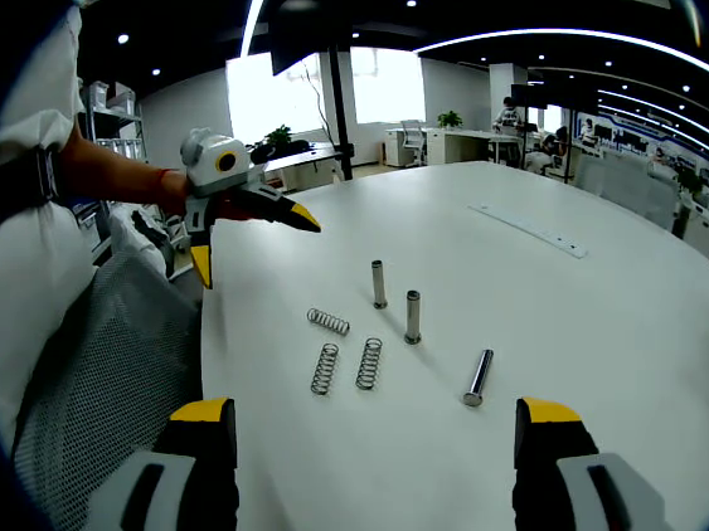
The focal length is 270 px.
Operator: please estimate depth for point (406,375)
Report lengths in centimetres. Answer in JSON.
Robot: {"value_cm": 22.3}
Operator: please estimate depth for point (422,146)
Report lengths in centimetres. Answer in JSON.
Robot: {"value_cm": 398.1}
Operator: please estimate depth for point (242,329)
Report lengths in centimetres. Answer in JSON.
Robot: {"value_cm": 30.5}
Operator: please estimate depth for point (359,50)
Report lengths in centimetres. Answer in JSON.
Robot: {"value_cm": 383.2}
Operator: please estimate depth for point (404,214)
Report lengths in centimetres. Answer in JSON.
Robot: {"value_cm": 55.8}
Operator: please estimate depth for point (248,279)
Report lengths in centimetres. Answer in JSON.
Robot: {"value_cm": 40.3}
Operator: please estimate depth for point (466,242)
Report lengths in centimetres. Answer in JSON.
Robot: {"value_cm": 42.0}
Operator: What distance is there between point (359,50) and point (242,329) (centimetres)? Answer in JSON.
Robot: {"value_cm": 545.3}
